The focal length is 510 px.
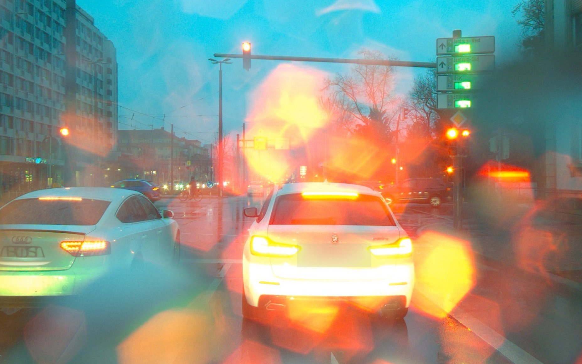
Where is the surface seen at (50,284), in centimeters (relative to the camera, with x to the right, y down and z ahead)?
(-233, 94, 496)

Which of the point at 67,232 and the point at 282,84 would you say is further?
the point at 282,84

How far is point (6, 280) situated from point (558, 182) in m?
17.9

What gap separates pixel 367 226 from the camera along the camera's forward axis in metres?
4.93

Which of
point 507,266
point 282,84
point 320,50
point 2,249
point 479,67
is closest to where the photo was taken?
point 320,50

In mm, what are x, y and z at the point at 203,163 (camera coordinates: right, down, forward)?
(-7639, -1508, 44567)

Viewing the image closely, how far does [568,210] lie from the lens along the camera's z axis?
17.3m

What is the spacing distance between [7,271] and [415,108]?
45.5 ft

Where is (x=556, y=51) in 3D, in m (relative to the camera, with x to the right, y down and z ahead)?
(8.02, -3.74, 15.24)

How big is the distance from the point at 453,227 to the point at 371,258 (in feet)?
2.65

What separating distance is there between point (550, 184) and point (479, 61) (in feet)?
18.2

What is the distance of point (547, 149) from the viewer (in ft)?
51.4

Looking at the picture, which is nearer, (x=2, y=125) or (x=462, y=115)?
(x=462, y=115)

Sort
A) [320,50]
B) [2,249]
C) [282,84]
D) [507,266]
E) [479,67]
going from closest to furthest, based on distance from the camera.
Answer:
[320,50] → [2,249] → [507,266] → [479,67] → [282,84]

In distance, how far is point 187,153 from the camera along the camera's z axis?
48.6 metres

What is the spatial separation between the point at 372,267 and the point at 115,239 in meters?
2.68

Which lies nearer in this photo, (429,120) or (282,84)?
(429,120)

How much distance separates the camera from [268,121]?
2719 inches

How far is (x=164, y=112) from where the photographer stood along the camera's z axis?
157 feet

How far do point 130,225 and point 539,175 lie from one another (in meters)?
13.7

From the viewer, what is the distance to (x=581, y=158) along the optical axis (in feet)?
55.3

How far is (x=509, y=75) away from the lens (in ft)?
51.8

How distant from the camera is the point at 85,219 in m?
5.22
